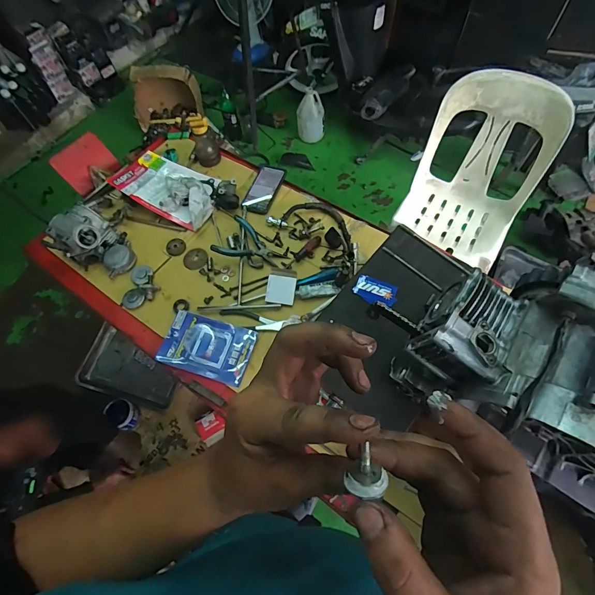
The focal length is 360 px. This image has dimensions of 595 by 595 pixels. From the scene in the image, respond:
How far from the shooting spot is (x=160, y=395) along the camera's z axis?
4.912 ft

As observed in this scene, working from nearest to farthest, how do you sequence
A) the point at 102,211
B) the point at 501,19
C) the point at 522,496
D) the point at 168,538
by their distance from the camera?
the point at 522,496, the point at 168,538, the point at 102,211, the point at 501,19

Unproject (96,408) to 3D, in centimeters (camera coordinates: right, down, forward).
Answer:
(-106.5, 59.1, 189.5)

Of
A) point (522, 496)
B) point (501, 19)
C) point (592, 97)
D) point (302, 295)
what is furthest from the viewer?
point (501, 19)

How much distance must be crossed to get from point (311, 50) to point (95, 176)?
162.0cm

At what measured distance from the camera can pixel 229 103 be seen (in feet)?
6.767

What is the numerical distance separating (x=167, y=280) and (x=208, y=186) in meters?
0.318

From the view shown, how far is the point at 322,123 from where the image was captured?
208.2 cm

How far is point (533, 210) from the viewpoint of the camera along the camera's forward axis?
1720 millimetres

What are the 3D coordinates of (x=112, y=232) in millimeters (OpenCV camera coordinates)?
(-492, -174, 952)

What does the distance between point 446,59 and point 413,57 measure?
0.192 metres

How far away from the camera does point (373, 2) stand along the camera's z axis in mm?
1695

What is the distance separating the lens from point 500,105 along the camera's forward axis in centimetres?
115.9

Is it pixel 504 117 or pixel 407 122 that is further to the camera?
pixel 407 122

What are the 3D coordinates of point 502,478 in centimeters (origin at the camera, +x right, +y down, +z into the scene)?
(9.6, 8.5, 16.8)

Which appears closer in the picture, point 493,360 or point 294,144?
point 493,360

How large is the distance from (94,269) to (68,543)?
0.812m

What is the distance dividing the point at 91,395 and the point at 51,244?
1.214 metres

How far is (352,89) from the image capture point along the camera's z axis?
1.878 metres

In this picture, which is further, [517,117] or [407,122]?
[407,122]

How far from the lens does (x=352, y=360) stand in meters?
0.220

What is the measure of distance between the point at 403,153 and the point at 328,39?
0.700m

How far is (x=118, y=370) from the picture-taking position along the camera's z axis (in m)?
1.582
